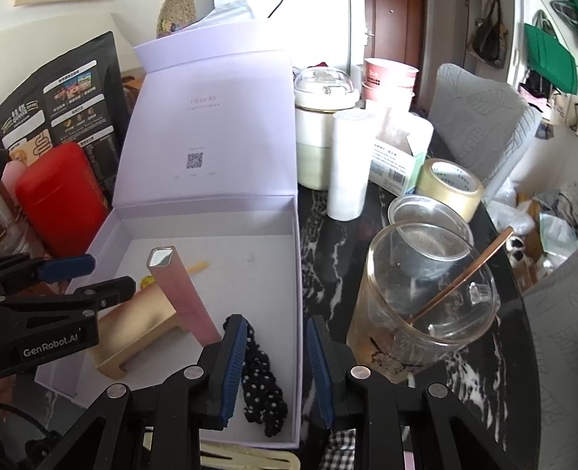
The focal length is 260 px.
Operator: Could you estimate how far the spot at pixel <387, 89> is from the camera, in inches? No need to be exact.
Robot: Its depth is about 13 inches.
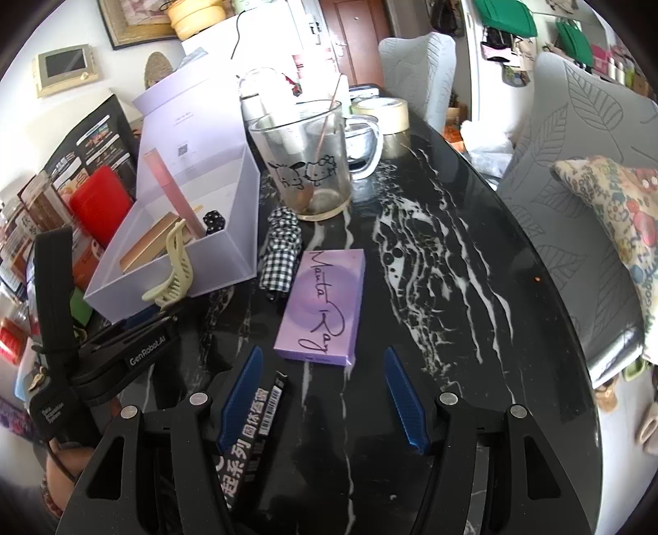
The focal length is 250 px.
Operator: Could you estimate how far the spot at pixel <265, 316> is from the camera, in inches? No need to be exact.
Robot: Its depth is about 8 inches.
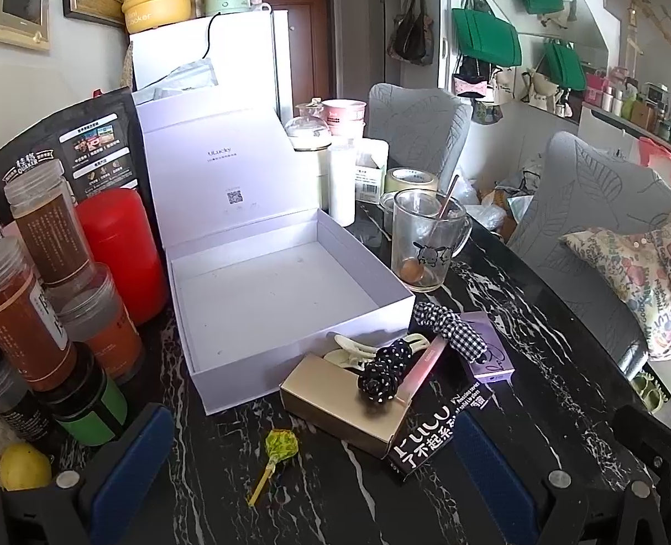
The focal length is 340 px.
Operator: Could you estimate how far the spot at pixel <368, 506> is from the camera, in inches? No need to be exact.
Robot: Its depth is about 8 inches.
